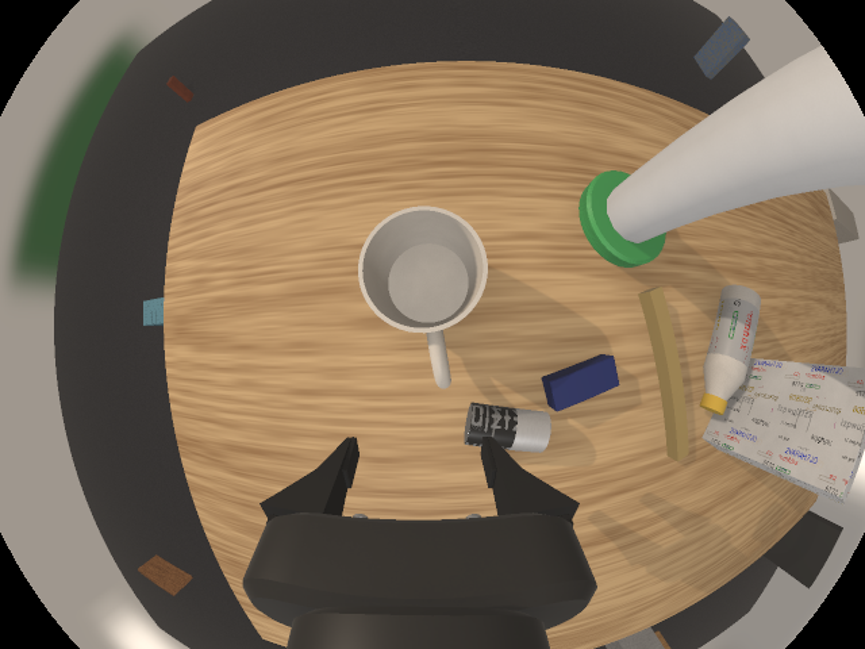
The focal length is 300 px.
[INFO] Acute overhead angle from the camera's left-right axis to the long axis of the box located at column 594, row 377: 17°
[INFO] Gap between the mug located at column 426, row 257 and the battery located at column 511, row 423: 27 millimetres
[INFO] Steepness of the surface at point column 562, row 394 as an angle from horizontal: 0°
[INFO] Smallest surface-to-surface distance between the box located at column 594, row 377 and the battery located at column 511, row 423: 6 millimetres
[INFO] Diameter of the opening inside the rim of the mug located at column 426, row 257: 71 millimetres
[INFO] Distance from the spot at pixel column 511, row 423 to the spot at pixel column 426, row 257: 141 millimetres
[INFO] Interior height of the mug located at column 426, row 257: 58 millimetres
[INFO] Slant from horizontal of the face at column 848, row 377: 90°
